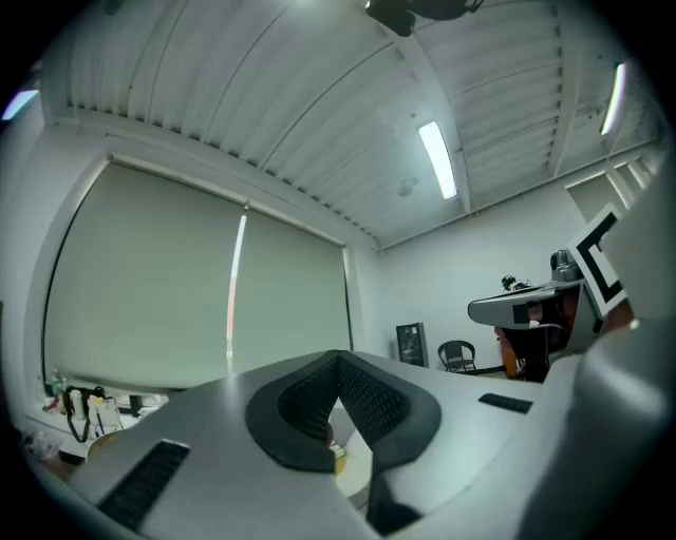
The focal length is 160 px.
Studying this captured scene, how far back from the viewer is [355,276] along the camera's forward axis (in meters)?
2.639

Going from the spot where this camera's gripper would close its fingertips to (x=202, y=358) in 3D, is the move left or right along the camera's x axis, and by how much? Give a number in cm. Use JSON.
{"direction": "left", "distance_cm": 110.7}

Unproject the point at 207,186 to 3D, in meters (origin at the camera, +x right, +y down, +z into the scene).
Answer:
(-1.387, -0.930, 1.340)

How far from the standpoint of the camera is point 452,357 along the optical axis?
6.544 feet

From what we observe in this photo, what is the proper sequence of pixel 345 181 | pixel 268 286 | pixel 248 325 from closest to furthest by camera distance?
pixel 248 325 < pixel 268 286 < pixel 345 181

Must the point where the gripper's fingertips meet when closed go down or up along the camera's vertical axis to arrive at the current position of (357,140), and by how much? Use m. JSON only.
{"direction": "up", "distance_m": 1.449}

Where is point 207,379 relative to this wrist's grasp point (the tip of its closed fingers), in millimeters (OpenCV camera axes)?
(-1059, 835, 844)

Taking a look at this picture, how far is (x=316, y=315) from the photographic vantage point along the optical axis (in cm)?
204.5

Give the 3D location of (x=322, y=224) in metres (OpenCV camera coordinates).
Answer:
(-0.197, -0.733, 2.404)

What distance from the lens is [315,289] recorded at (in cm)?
217.1

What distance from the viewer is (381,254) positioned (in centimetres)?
346.7

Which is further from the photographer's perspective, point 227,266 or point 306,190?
point 306,190

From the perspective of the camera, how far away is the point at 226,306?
4.223ft

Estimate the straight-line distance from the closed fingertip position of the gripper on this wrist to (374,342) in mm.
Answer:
2628

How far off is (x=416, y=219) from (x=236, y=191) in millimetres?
2980

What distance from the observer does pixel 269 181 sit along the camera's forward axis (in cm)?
172.5

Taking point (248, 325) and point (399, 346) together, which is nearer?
point (248, 325)

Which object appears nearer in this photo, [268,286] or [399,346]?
[268,286]

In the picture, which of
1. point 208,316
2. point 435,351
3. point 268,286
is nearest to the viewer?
point 208,316

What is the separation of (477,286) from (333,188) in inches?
109.74

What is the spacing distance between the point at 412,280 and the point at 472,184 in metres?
1.980

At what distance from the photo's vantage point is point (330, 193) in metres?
2.144

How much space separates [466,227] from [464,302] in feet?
4.483

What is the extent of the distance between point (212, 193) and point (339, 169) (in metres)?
1.500

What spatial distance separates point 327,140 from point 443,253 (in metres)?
2.628

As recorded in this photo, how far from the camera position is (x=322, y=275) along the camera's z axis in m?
2.355

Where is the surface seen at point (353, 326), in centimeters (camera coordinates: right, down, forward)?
(28.3, 87.4, 245.2)
